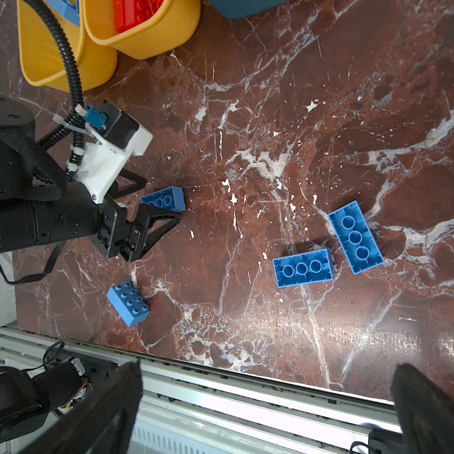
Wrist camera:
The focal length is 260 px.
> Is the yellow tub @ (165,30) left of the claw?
Yes
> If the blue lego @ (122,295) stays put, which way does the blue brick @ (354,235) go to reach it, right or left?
left
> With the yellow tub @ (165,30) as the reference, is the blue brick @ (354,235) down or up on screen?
down
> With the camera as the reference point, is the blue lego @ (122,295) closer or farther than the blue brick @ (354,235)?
farther
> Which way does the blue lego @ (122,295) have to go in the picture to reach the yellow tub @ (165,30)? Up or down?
up
